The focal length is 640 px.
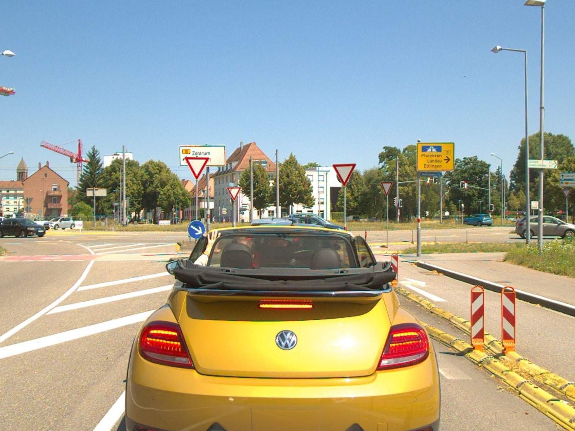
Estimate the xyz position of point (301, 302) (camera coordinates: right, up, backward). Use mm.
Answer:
(73, -440, -3416)

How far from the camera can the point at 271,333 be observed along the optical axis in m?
3.31

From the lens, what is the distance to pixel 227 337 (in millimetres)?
3321

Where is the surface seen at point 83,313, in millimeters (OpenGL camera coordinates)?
(-3313, -1519, -10433)

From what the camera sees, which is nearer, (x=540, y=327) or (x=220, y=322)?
(x=220, y=322)

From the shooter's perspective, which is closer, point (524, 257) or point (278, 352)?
point (278, 352)

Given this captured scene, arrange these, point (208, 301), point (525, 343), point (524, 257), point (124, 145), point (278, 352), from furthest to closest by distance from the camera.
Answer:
point (124, 145) > point (524, 257) > point (525, 343) > point (208, 301) > point (278, 352)

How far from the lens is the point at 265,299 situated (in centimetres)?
333

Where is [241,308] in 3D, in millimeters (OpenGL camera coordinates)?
(-249, -476, -3447)

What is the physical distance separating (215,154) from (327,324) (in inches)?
887

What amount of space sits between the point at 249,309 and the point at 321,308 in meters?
0.39

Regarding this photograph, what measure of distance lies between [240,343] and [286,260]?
1381 mm

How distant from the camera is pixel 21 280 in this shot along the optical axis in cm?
1724

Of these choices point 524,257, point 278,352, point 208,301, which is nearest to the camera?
point 278,352

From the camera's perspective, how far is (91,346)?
7.68 metres

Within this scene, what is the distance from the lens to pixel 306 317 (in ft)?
11.1

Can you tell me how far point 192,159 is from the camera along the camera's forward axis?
21.2 meters

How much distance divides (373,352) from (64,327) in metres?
6.95

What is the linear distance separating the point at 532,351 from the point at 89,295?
8.82 metres

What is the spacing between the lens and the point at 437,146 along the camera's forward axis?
2575cm

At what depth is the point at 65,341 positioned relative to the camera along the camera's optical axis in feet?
26.5

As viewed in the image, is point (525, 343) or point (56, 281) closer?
point (525, 343)

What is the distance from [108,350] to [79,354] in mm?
350
